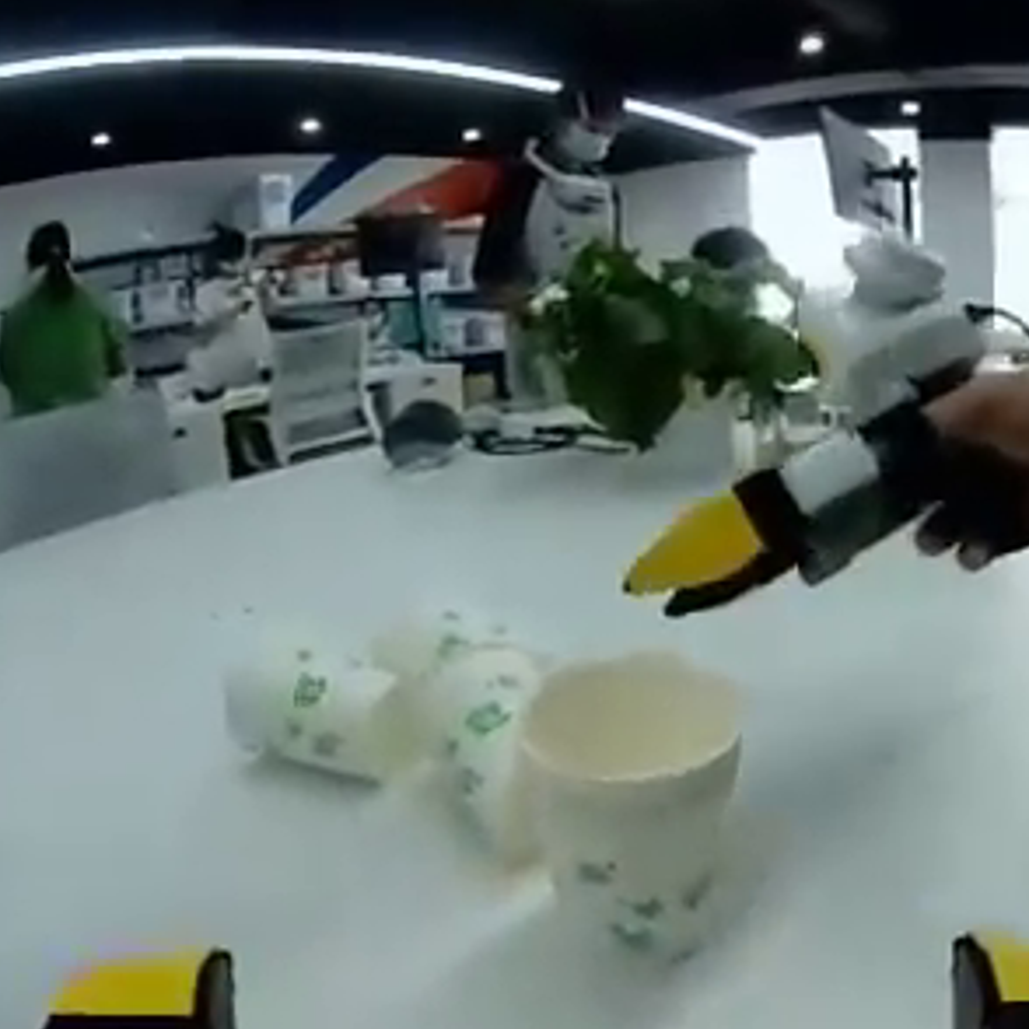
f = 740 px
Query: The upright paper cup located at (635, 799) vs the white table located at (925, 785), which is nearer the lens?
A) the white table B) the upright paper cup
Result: B
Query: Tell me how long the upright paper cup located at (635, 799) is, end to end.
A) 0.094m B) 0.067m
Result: A
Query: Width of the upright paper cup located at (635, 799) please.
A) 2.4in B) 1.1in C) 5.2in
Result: A
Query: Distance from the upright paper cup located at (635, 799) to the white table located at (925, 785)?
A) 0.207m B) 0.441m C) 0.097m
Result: A
